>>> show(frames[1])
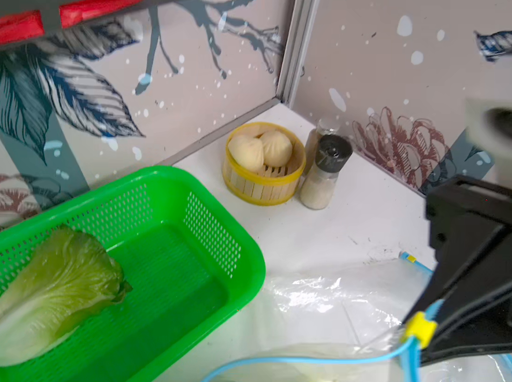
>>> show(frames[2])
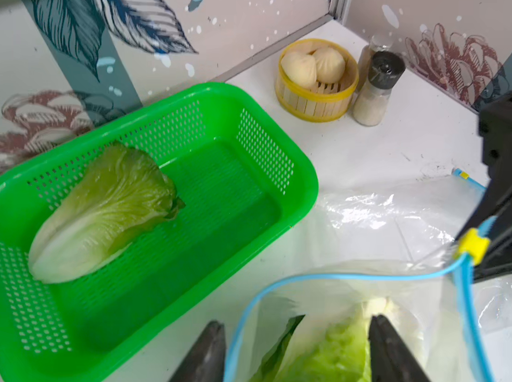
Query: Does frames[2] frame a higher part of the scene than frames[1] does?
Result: No.
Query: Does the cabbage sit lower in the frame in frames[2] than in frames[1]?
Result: No.
